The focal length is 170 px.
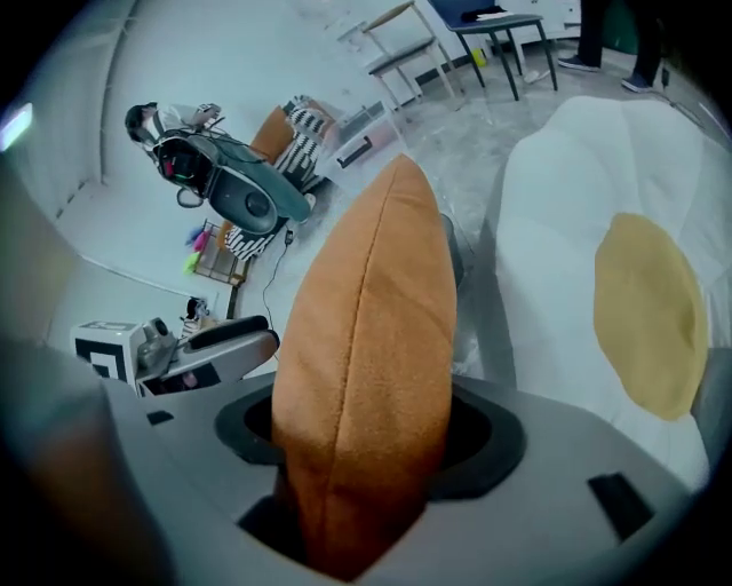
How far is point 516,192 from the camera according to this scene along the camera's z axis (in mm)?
230

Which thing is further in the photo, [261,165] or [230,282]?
[230,282]

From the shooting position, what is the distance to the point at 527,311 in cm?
21.3

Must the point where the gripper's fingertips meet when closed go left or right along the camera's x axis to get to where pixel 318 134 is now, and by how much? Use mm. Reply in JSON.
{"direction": "left", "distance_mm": 301}

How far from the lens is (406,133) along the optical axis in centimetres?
83.2

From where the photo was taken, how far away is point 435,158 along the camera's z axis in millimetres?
645

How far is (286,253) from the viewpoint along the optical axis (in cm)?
130.2

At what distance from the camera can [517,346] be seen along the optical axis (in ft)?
0.741

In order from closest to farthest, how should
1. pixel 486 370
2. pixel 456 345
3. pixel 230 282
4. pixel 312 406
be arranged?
pixel 312 406, pixel 486 370, pixel 456 345, pixel 230 282

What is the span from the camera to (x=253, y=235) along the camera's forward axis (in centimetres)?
157.9

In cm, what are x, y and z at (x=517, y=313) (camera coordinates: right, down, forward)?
(24.1, 4.1, 22.6)

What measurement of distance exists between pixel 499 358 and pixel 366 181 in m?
0.859

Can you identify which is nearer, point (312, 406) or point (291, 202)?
point (312, 406)

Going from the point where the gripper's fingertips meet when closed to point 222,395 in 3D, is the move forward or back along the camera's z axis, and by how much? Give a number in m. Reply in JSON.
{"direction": "back", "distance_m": 0.050}

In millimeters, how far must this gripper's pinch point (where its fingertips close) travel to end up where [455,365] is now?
425

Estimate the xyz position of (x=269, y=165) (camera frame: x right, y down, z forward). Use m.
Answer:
(-0.629, -0.782, 0.889)

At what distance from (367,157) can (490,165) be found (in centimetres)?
49.2

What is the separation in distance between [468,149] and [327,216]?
84.5 centimetres

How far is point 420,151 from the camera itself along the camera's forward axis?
0.713 meters

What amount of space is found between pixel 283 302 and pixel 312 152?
101.8cm

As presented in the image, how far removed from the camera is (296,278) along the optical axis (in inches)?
42.32

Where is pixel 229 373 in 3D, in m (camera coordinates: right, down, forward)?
(-0.109, 0.068, 0.107)

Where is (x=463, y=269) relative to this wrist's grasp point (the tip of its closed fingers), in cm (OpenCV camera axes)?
(28.8, -10.5, 36.1)

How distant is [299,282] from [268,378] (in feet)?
3.418

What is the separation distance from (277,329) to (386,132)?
4.111 ft

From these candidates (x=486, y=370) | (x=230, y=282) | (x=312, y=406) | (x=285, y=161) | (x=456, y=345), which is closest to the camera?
(x=312, y=406)

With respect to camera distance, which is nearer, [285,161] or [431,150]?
[431,150]
